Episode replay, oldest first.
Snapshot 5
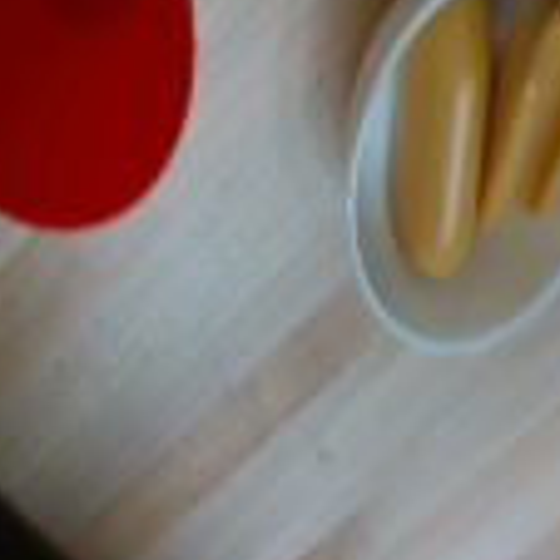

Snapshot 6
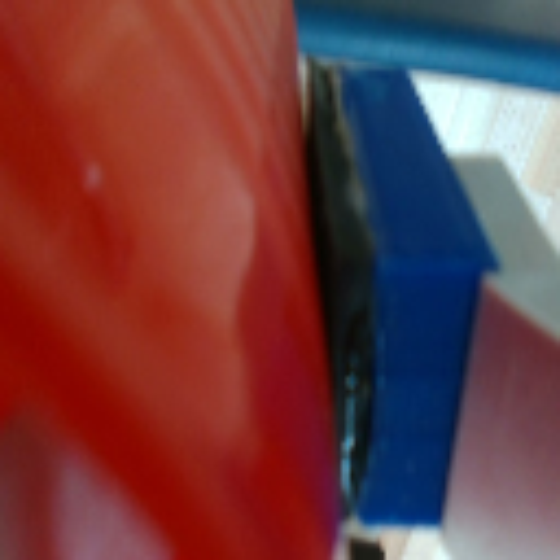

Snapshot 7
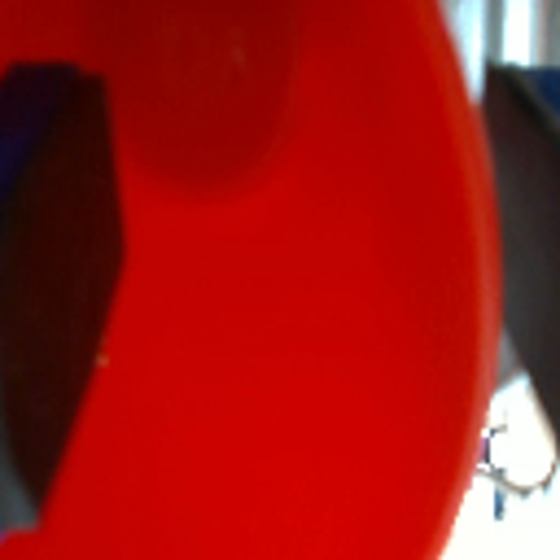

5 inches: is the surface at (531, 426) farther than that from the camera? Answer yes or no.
yes
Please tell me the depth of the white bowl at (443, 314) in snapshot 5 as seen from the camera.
About 10.8 inches.
